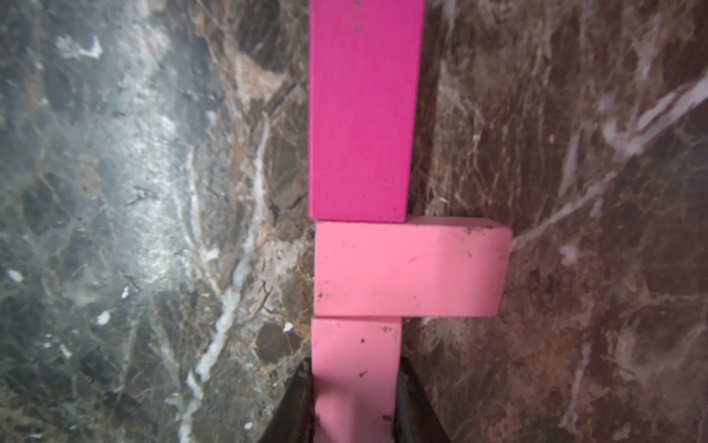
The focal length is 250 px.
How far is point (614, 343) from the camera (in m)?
0.107
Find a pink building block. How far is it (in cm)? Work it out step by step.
Pixel: (355, 345)
Edges: (314, 380), (396, 380)
Span in pixels = 396 - 314 = 82 px
Actual span ≈ 2.7 cm
Depth = focal length * actual span / span in pixels = 250 * 2.7 / 82 = 8.2 cm
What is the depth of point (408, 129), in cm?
6.7
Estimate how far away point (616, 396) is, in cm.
11.4
